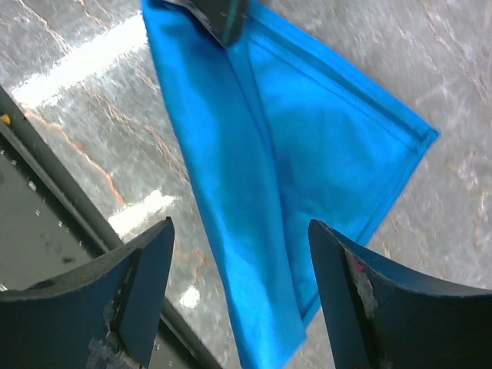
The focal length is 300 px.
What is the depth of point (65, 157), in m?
0.186
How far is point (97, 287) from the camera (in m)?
0.073
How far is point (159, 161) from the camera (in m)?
0.195
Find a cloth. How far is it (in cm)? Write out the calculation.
Pixel: (290, 138)
Edge pixels: (193, 189), (423, 122)
Apparent span = √((423 − 193)² + (189 − 122)²) = 240 px
Real span ≈ 16.6 cm
Depth = focal length × real span ÷ apparent span = 300 × 16.6 ÷ 240 = 20.8 cm
